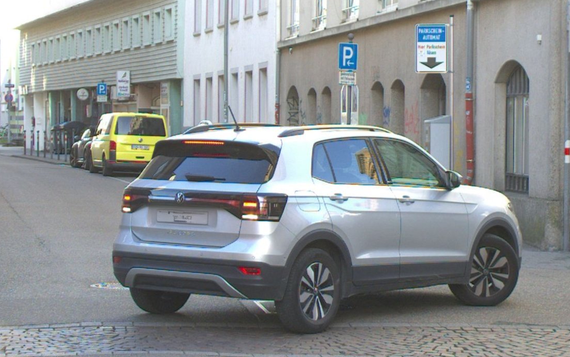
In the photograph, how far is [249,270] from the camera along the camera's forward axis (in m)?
13.2

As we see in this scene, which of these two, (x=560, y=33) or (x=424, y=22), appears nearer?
(x=560, y=33)

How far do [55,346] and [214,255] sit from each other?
4.76 feet

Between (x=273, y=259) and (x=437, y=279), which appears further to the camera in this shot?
(x=437, y=279)

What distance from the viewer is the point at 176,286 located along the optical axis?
13.8 meters

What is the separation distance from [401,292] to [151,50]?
5283cm

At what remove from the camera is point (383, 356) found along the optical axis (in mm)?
12591

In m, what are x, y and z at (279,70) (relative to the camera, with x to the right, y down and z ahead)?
(-0.17, -2.85, 47.43)

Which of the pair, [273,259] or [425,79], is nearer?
[273,259]

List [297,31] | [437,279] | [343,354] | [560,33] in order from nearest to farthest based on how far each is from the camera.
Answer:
[343,354], [437,279], [560,33], [297,31]

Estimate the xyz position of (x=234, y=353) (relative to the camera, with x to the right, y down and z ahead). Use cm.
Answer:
(-35, 122, 1249)

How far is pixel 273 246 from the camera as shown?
13.2m

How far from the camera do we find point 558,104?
78.4 ft

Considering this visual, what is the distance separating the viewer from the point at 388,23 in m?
34.1

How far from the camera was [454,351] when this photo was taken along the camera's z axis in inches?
510

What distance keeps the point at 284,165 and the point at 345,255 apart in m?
0.83

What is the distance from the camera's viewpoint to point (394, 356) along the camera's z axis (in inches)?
498

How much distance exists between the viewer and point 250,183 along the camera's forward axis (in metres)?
13.3

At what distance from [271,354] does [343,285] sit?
4.37 ft

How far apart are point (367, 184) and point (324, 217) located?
71 cm

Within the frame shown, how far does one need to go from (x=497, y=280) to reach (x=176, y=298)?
2912 millimetres

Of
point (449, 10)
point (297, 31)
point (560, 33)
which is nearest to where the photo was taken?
point (560, 33)

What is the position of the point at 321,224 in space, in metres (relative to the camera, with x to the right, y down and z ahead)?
(0.27, 0.35, 13.37)
